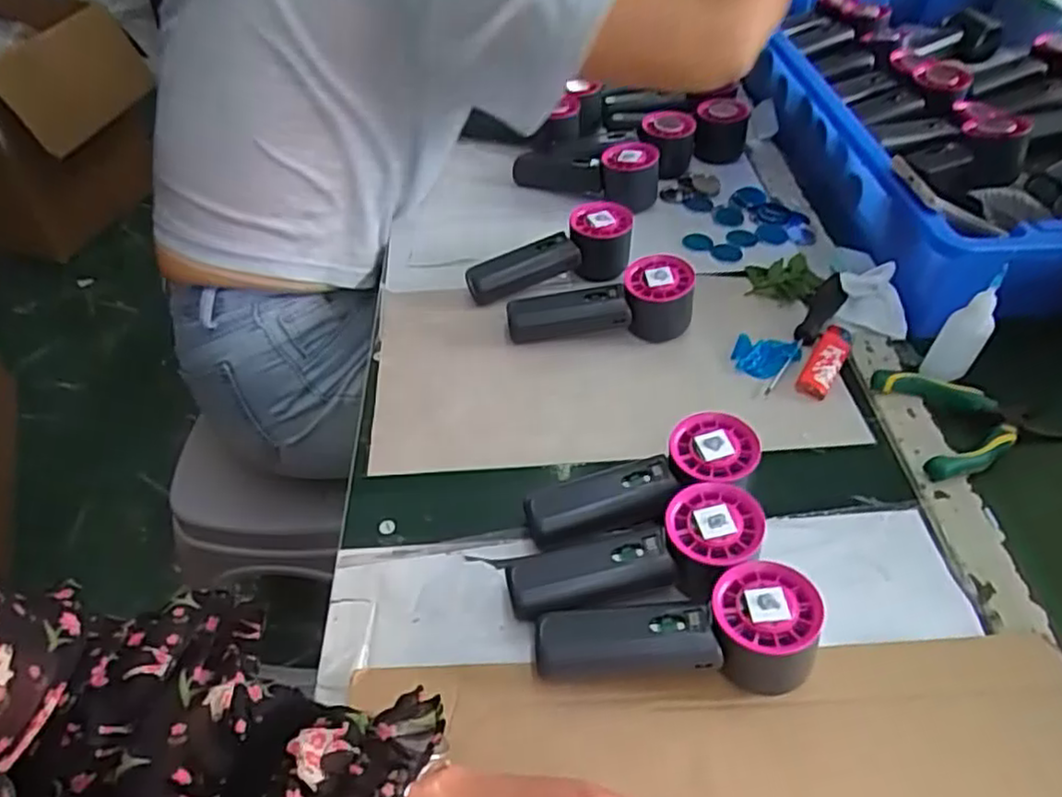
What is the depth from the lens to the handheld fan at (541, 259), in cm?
65.8
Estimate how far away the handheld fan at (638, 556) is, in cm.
43.3
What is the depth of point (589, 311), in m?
0.577
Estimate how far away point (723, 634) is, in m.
0.379
